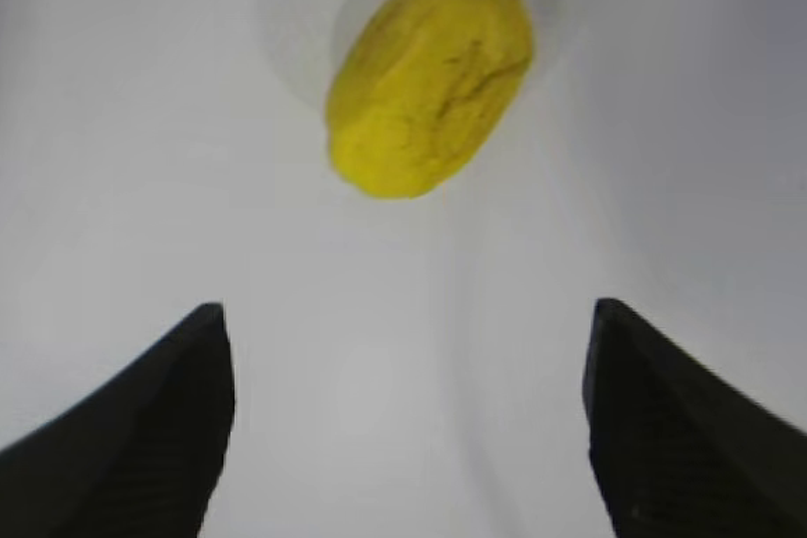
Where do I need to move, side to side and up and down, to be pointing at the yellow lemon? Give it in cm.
0.8 cm to the right and 2.8 cm up
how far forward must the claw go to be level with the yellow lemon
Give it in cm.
8.5 cm
